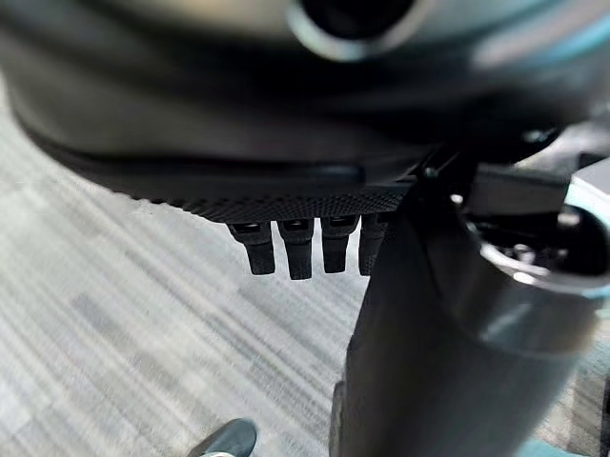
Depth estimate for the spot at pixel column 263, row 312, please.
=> 62.4cm
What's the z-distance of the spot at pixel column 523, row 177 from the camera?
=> 4.9cm
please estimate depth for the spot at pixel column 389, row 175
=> 6.4cm
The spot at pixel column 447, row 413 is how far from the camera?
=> 6.1cm
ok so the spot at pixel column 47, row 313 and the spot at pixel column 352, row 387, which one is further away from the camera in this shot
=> the spot at pixel column 47, row 313
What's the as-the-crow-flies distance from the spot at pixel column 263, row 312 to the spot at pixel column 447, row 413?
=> 59.4cm
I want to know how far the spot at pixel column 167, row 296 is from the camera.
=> 62.3cm
